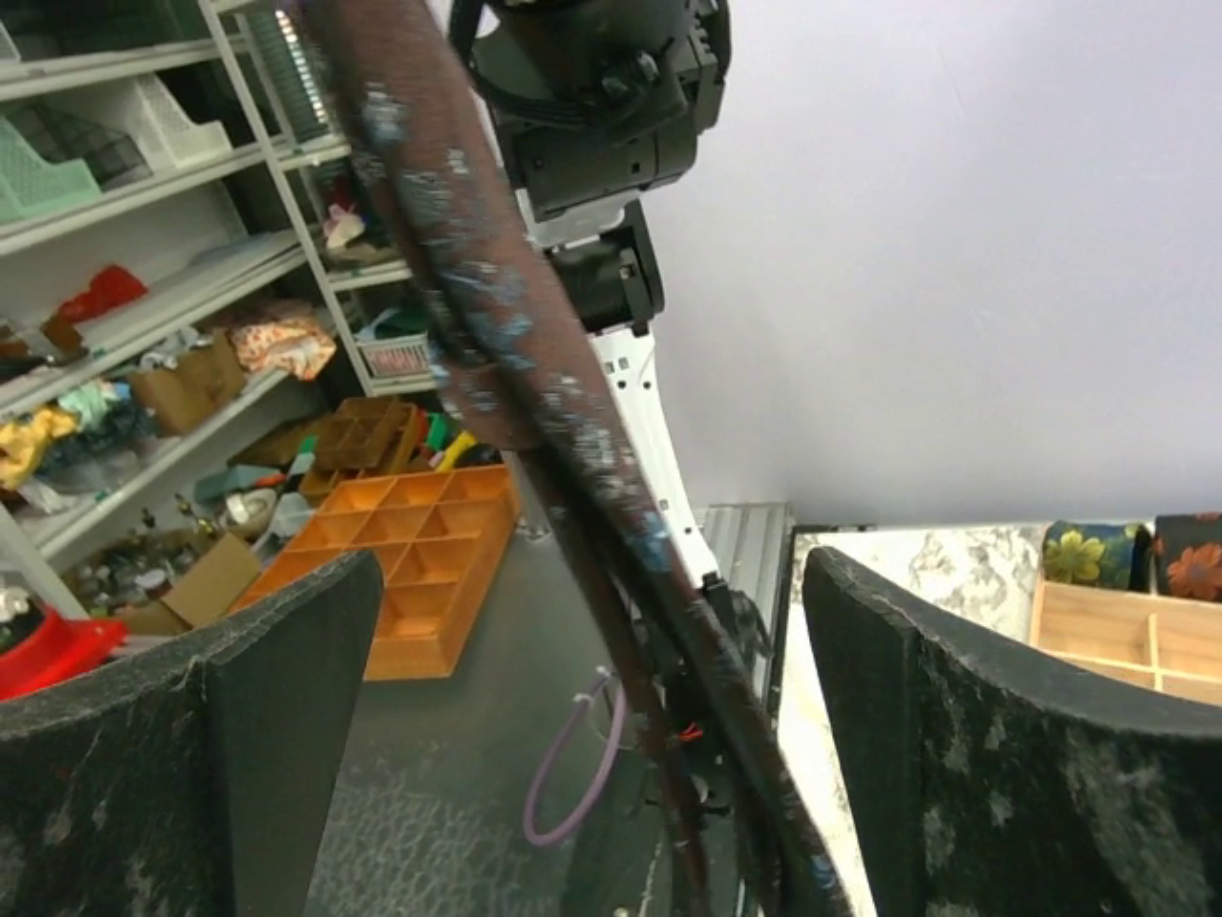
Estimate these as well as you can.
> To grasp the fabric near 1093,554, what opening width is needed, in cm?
5.1 centimeters
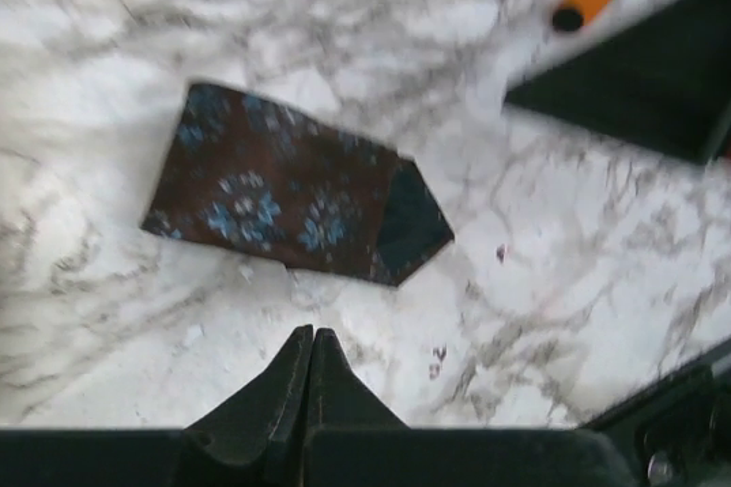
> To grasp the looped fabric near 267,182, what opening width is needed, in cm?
6.3 centimeters
